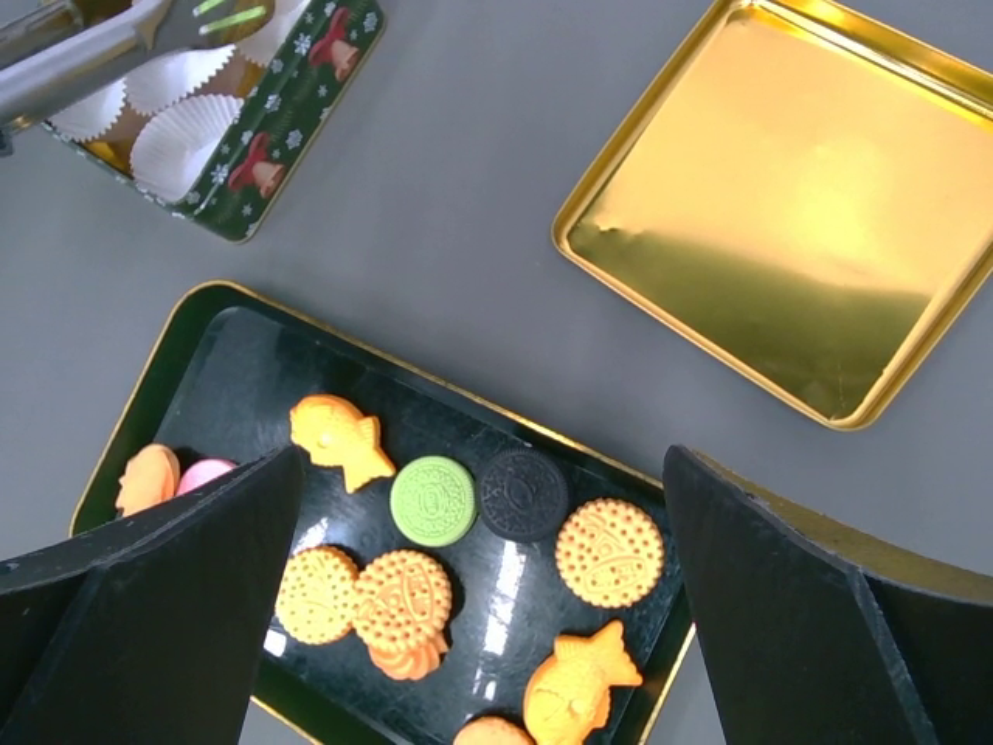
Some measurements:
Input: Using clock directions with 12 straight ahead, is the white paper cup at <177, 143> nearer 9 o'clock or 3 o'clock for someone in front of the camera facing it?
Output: 3 o'clock
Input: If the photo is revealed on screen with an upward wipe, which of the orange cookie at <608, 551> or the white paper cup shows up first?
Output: the orange cookie
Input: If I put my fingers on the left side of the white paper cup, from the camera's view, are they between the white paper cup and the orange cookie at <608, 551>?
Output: no
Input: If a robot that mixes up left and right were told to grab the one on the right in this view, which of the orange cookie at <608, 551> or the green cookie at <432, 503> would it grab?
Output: the green cookie
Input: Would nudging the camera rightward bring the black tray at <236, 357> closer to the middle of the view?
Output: no
